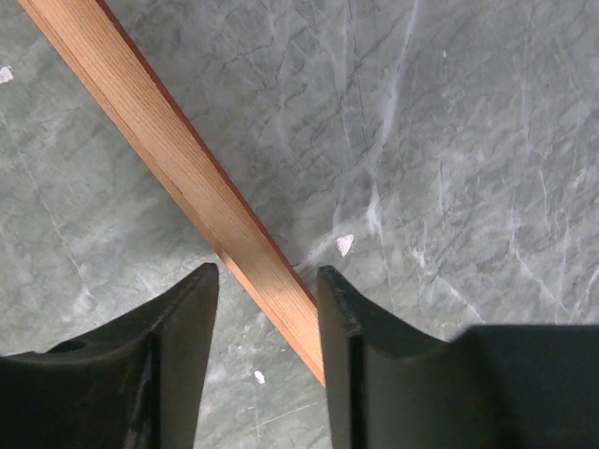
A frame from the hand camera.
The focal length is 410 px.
Of the spot at [212, 149] and the spot at [228, 315], the camera is farther from the spot at [228, 315].
Compared with the spot at [130, 37], the spot at [306, 432] is farther from the lens by 80 millimeters.
The spot at [586, 104] is at a depth of 173 millimeters.
